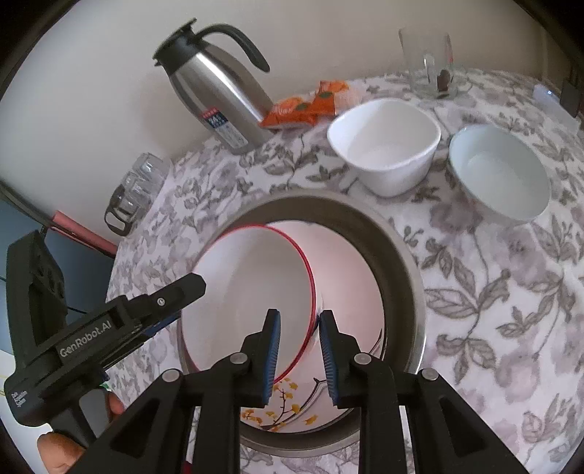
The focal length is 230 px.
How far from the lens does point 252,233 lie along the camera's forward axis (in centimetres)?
16.0

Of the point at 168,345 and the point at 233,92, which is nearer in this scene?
the point at 233,92

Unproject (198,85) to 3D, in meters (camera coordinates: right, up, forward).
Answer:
(-0.152, 0.268, 0.248)

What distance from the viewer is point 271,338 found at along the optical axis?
0.091 meters

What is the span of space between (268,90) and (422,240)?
1.480 feet

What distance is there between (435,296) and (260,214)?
0.597 feet

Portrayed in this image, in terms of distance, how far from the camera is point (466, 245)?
0.548 ft

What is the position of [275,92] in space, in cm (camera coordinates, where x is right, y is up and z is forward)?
(-4.7, 37.0, 40.2)

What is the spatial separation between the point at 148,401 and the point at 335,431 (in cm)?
12.3

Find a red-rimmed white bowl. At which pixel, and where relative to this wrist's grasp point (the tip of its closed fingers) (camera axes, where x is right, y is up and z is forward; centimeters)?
(252,292), offset (-3.6, 0.9, 4.4)

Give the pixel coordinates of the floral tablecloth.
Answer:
(492, 310)

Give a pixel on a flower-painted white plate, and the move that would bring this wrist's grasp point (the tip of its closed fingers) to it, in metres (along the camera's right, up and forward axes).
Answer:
(288, 405), offset (-0.007, -0.085, 0.026)

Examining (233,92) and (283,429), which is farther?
(233,92)

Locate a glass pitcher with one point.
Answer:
(430, 66)

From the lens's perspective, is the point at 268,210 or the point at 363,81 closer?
the point at 268,210

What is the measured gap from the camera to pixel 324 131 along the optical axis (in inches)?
11.96

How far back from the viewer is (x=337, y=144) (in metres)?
0.210

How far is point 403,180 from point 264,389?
0.203 meters

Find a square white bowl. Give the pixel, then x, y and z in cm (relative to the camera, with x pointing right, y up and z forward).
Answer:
(386,146), at (11.6, 14.1, 24.5)

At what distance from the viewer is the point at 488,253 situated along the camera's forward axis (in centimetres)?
15.3

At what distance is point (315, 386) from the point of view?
15.7 centimetres

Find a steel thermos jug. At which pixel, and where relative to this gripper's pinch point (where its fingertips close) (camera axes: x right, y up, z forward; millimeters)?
(219, 95), offset (-121, 289, 140)

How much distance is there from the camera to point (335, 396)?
6.4 centimetres
